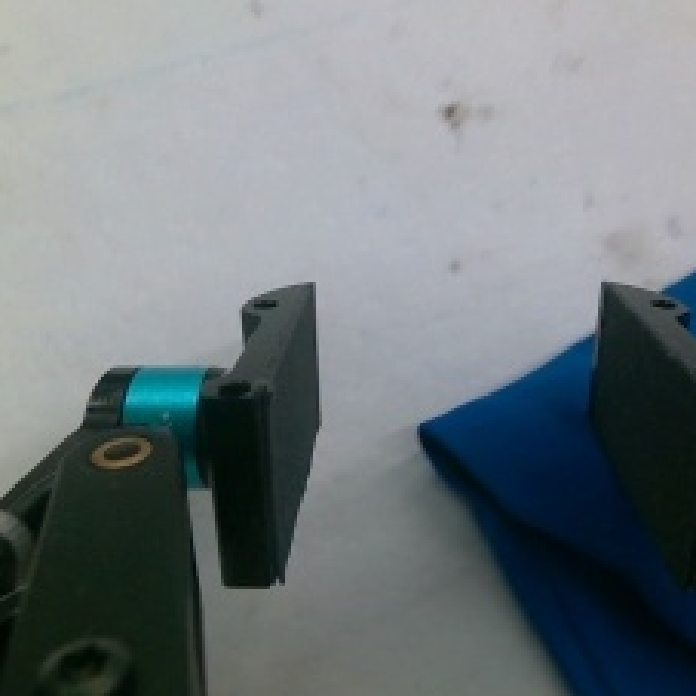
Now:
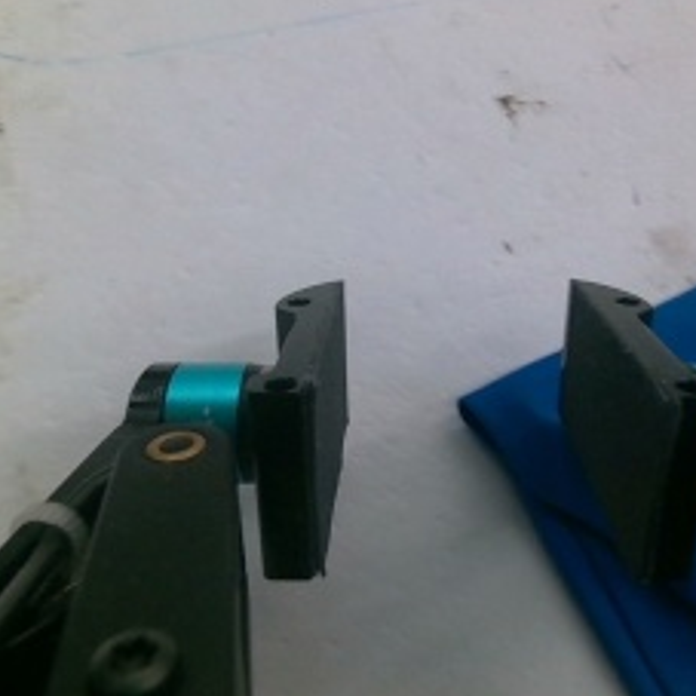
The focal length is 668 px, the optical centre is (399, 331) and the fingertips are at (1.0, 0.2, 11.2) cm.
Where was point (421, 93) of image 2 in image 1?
[361, 111]
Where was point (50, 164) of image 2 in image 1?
out of view
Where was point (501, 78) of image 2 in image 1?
[444, 88]
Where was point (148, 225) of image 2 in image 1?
[83, 275]
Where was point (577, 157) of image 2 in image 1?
[525, 165]
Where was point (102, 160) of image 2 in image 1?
[34, 211]
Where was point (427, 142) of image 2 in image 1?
[368, 163]
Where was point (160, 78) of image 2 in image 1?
[92, 119]
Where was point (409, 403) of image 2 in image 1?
[356, 438]
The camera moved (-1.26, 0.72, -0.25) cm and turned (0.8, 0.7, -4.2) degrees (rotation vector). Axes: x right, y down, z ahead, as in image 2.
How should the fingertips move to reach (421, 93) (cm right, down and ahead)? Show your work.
In image 1: (361, 111)
Lens distortion: small
With the camera's turn undone = (361, 111) rotated by (-0.8, -0.7, 4.2) degrees = (369, 119)
Shift in x = 369 - 421 = -52 px
Pixels from centre = 369 - 399 = -30 px
Depth = (focal length * move right - pixels from centre * move ahead) / shift = (668 * (-1.26) - (-30) * (-0.25)) / (-52) = (-841.68 - 7.5) / (-52) = -849.18 / (-52) = 16.3 cm
Right of the camera = (x - centre x) * depth / focal length = (421 - 399) * 16.3 / 668 = 0.5 cm
Down from the camera = (y - centre y) * depth / focal length = (93 - 331) * 16.3 / 668 = -5.8 cm
From the fingertips = (right, down, depth) - fingertips = (0.5, -5.8, 16.3) - (1.0, 0.2, 11.2) = (-0.5, -6.0, 5.1) cm
Would the fingertips close on that exact spot? no
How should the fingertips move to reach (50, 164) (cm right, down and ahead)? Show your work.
In image 1: out of view, so can't triangulate
Depth by eye: about 13.1 cm
Right of the camera = (x - centre x) * depth / focal length = (50 - 399) * 13.1 / 668 = -6.8 cm
Down from the camera = (y - centre y) * depth / focal length = (164 - 331) * 13.1 / 668 = -3.3 cm
From the fingertips = (right, down, depth) - fingertips = (-6.8, -3.3, 13.1) - (1.0, 0.2, 11.2) = (-7.8, -3.5, 1.9) cm
Would the fingertips close on that exact spot? no
